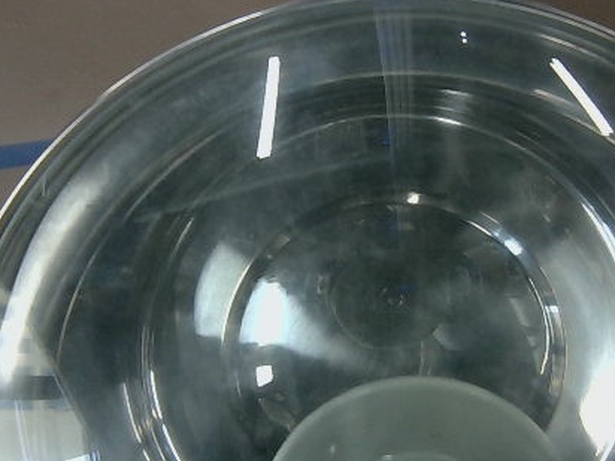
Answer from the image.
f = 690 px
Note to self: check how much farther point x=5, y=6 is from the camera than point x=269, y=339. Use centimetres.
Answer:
5.1 cm.
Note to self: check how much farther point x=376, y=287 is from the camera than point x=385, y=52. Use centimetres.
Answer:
8.5 cm.
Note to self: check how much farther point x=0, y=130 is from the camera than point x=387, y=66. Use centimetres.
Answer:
14.1 cm.
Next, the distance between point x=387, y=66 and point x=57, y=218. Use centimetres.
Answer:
9.1 cm.
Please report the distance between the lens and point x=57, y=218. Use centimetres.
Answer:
17.9 cm.
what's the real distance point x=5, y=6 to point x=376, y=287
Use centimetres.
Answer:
19.9 cm.
